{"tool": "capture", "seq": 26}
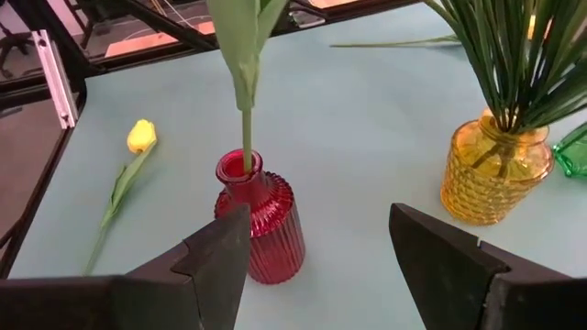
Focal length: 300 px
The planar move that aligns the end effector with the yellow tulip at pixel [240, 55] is 3.2 centimetres to the left and 5.5 centimetres up.
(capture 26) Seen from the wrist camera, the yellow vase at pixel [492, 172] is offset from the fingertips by 13.5 centimetres to the right.
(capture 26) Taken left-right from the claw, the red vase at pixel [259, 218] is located 3.7 centimetres to the left.
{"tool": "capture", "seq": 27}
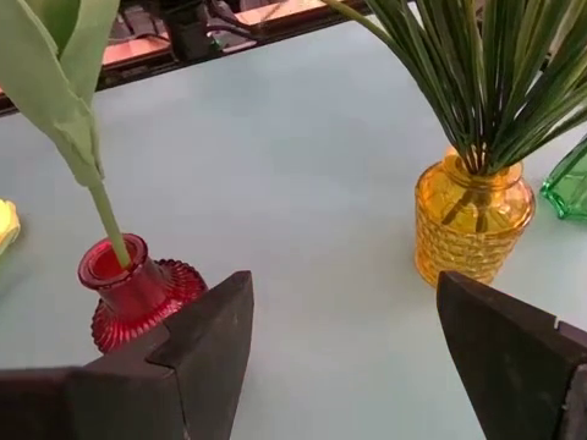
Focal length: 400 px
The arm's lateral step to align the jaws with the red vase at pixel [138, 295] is 8.8 centimetres to the left.
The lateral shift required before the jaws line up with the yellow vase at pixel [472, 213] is 8.0 centimetres to the right.
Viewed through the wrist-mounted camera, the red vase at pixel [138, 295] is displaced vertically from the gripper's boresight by 3.5 centimetres down.
